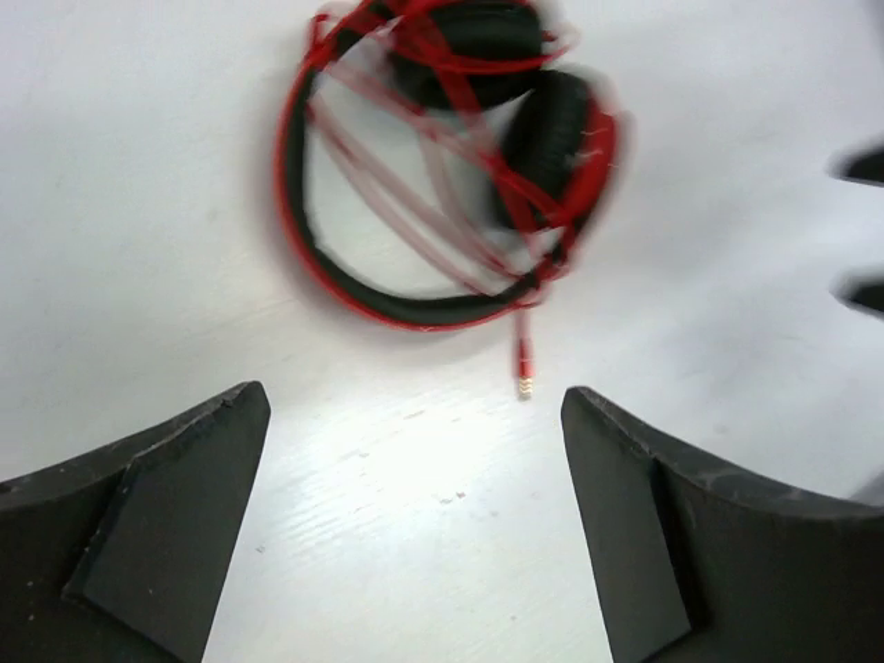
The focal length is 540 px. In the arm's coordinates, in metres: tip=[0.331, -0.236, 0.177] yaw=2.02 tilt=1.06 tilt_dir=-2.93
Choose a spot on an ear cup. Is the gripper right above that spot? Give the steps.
Ear cup: at (499, 31)
Where the gripper would land: (312, 401)
Gap right in the picture ≈ 0.069 m
Gap up in the picture ≈ 0.178 m
Picture right, in the arm's axes = (cos(yaw), sin(yaw)) = (cos(2.02), sin(2.02)) = (-0.434, 0.901)
Picture up, in the arm's axes = (-sin(yaw), cos(yaw)) = (-0.901, -0.434)
Move = gap right * picture right + gap up * picture up = 0.069 * (-0.434, 0.901) + 0.178 * (-0.901, -0.434) = (-0.190, -0.015) m
Goal = tip + move = (0.331, -0.236) + (-0.190, -0.015) = (0.141, -0.251) m
Distance to move = sqrt((-0.190)^2 + (-0.015)^2) = 0.191 m
Lined up (within 0.02 m)? 0.191 >= 0.02, so no
